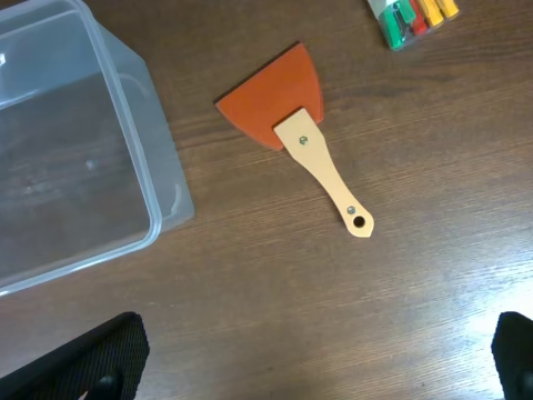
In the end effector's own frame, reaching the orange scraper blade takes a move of 3.2 centimetres left, 2.4 centimetres up and 27.0 centimetres forward.
